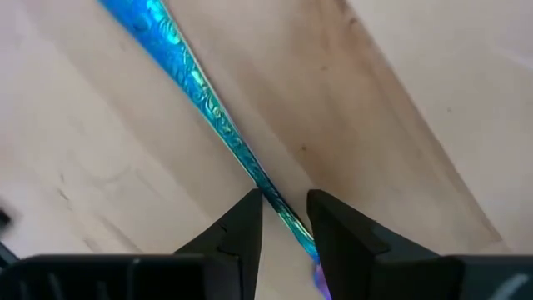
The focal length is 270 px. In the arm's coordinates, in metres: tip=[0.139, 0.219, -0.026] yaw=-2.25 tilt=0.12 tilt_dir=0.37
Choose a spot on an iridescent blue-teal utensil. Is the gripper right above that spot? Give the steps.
Iridescent blue-teal utensil: at (143, 16)
Going straight down, the gripper lands at: (290, 197)
Offset right in the image ≈ -0.048 m
Offset up in the image ≈ 0.066 m
Image right, in the arm's axes = (cos(yaw), sin(yaw)) = (cos(-2.25), sin(-2.25)) = (-0.628, -0.778)
Image up, in the arm's axes = (-sin(yaw), cos(yaw)) = (0.778, -0.628)
Move = offset right * image right + offset up * image up = -0.048 * (-0.628, -0.778) + 0.066 * (0.778, -0.628) = (0.081, -0.004) m
Goal = tip + move = (0.139, 0.219) + (0.081, -0.004) = (0.220, 0.215) m
Length of the move = sqrt(0.081^2 + (-0.004)^2) = 0.081 m
Lined up (within 0.02 m)? 0.081 >= 0.02, so no
